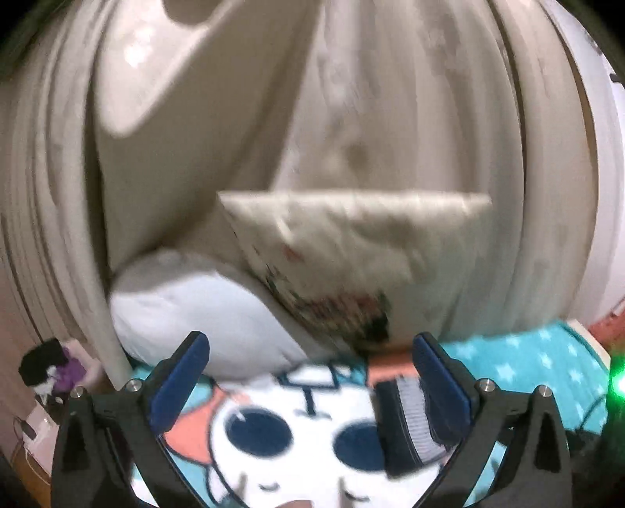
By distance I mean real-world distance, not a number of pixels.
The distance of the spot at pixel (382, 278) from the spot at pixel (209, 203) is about 13.0 inches.
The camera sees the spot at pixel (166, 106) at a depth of 9.1 inches.
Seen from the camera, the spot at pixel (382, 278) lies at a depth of 12.1 inches.
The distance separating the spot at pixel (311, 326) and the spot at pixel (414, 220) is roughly 9.2 inches.
